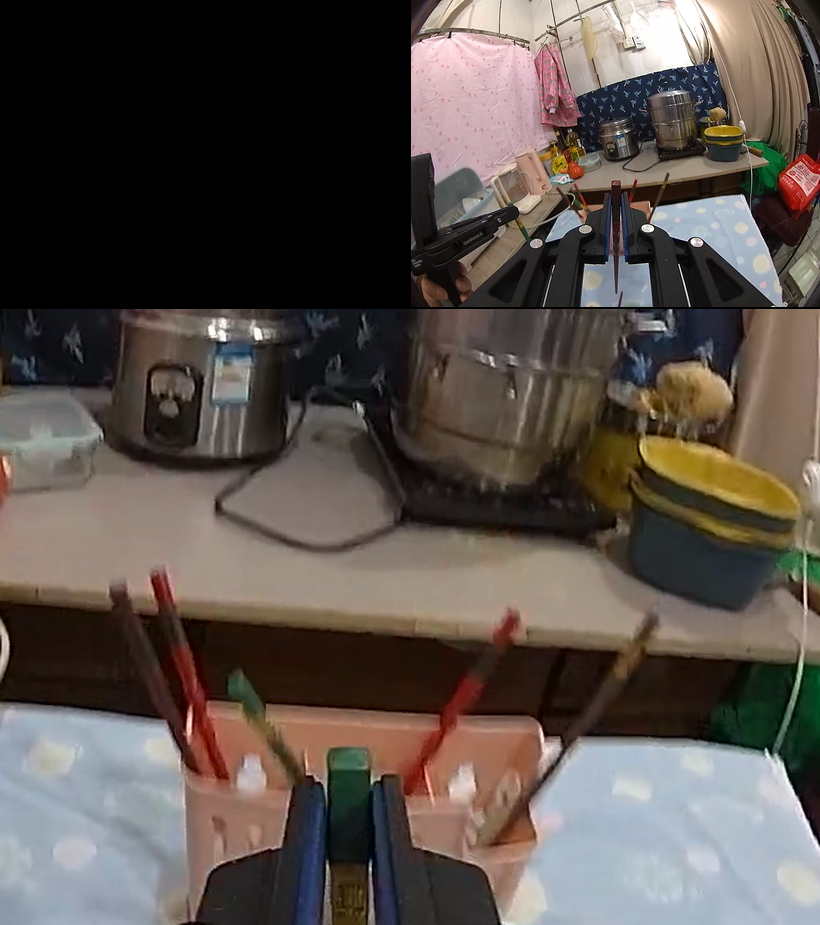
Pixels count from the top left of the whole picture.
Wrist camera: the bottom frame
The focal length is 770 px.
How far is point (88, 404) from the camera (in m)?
1.147
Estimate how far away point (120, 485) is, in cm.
90.0
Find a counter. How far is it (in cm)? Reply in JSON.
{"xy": [347, 562], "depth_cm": 80.8}
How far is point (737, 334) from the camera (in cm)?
108.4
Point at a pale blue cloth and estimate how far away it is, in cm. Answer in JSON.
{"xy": [48, 849], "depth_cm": 45.7}
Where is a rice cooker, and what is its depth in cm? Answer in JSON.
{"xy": [203, 362], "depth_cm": 88.2}
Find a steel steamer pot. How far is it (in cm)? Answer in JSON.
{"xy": [516, 349], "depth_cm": 81.7}
